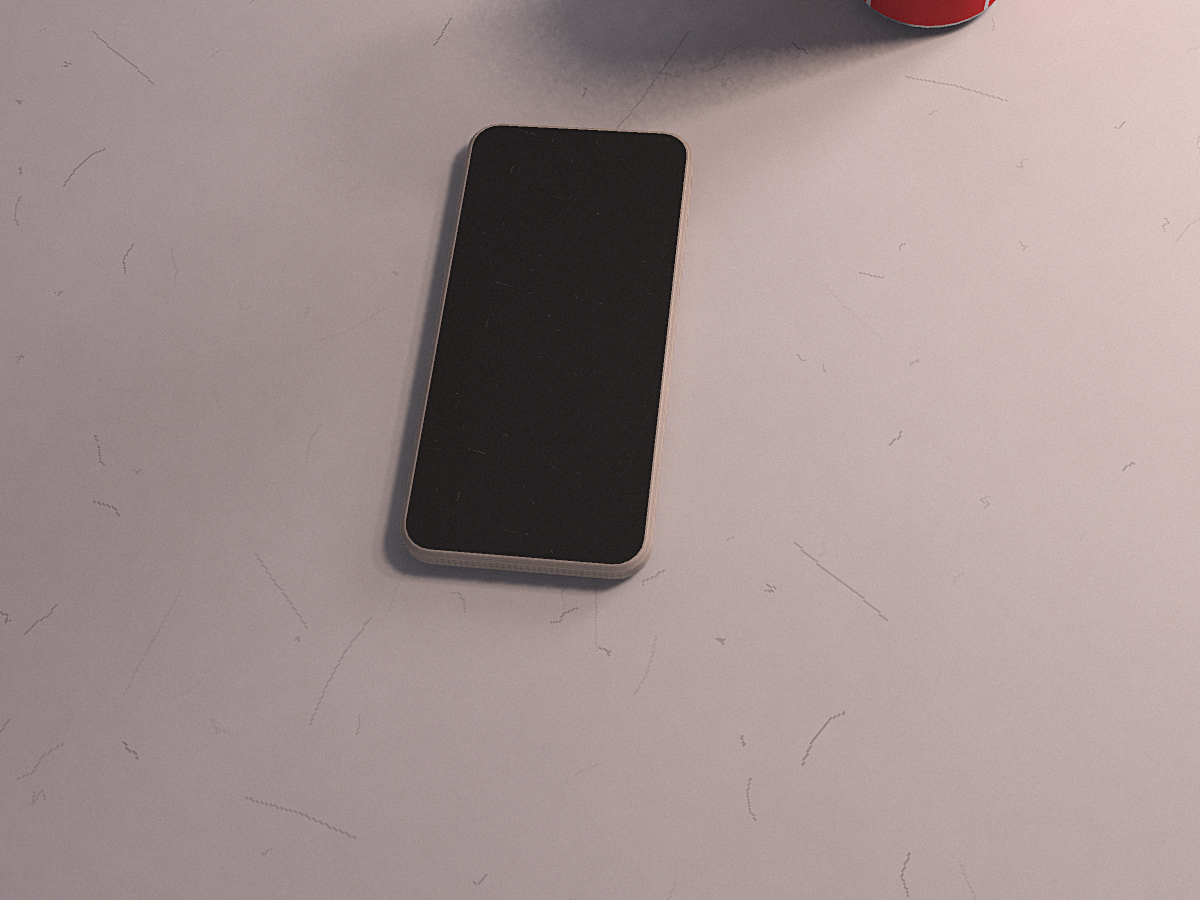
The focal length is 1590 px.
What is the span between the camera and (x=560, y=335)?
0.470 meters

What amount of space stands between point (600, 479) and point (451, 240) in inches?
3.71

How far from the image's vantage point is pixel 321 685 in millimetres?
439

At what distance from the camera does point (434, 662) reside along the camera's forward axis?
0.439 meters

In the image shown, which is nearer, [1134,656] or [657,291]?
[1134,656]

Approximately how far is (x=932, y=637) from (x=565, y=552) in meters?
0.103

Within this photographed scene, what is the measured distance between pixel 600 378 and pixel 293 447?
9.3 centimetres

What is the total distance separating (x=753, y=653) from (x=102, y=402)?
0.210m

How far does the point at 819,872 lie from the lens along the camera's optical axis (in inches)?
16.07

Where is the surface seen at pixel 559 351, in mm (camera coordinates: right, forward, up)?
(-12, 468, 29)

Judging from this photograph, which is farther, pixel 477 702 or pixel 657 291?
pixel 657 291

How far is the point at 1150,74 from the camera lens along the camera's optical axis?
50.4 centimetres

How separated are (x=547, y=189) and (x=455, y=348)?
2.40 inches

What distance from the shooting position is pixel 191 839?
42.4 cm

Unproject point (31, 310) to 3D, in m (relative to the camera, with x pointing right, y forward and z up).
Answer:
(-0.177, 0.498, 0.044)

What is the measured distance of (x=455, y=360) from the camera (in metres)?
0.470

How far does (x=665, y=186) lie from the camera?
490 mm

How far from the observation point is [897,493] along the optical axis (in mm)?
450

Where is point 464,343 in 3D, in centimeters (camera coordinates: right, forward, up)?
(-4.0, 47.2, 3.2)

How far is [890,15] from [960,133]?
0.047 m
